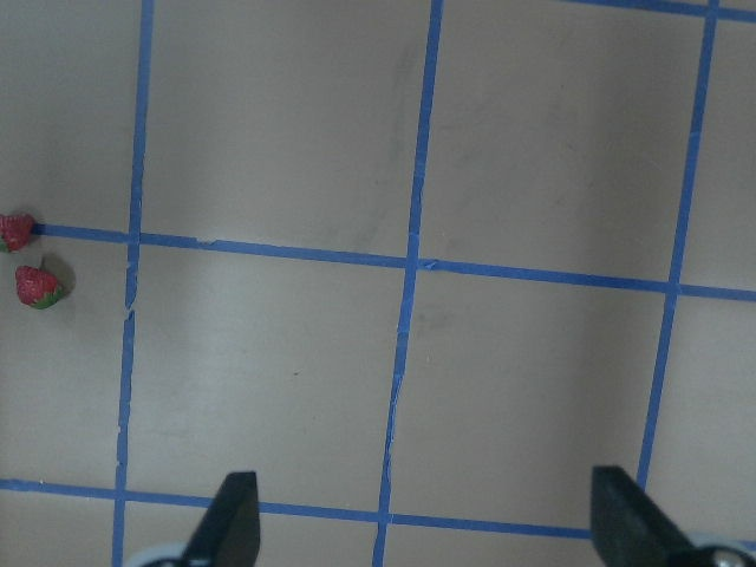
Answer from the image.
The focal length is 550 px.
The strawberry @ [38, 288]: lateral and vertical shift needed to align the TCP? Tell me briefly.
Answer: Move 29.7 centimeters to the left and 2.4 centimeters up.
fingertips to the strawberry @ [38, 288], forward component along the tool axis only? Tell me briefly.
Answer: The strawberry @ [38, 288] is 29.2 centimeters ahead.
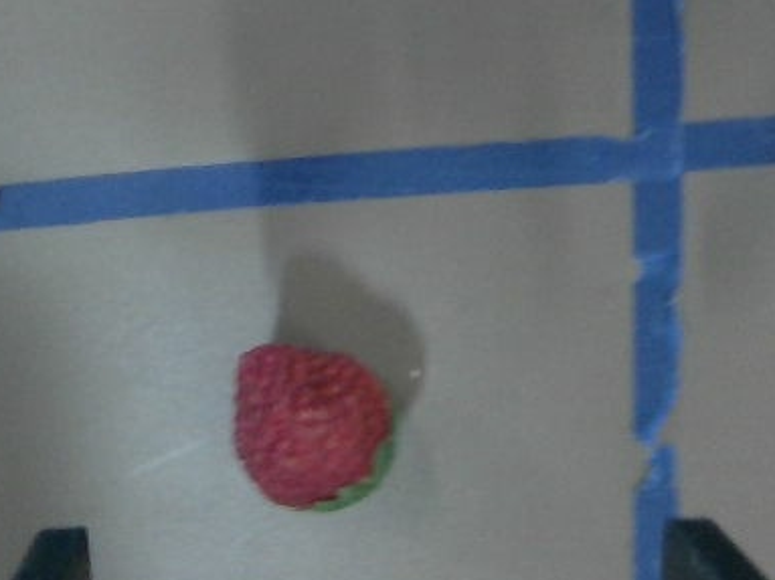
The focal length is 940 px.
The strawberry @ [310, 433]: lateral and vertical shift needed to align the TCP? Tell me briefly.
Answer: Move 1.0 centimeters to the left and 1.4 centimeters up.
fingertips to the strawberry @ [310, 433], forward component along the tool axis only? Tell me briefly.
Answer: The strawberry @ [310, 433] is 1.6 centimeters ahead.
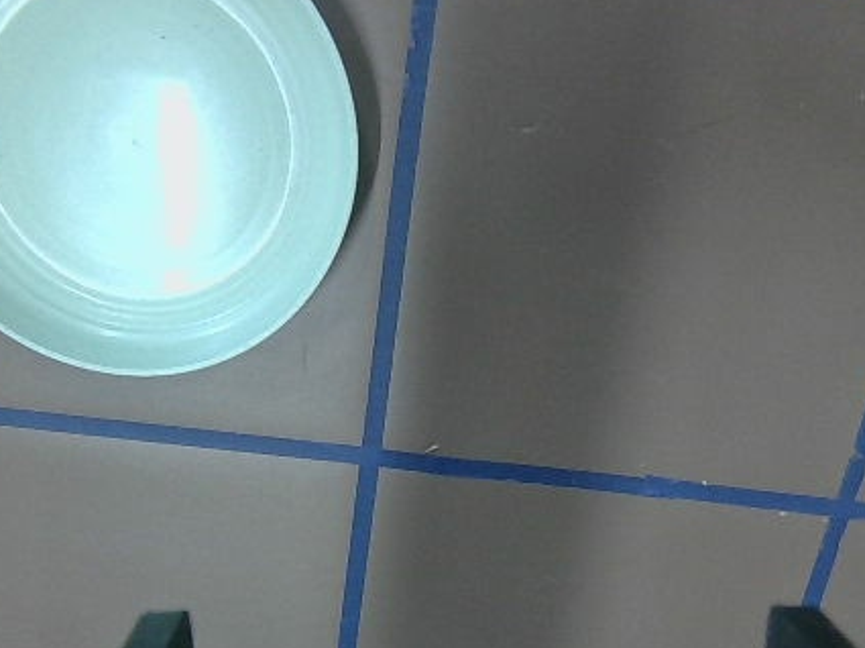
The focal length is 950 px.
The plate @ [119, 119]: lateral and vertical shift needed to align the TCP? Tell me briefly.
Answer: Move 14.1 centimeters to the left and 10.3 centimeters up.
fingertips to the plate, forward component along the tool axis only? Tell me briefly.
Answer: The plate is 26.9 centimeters ahead.
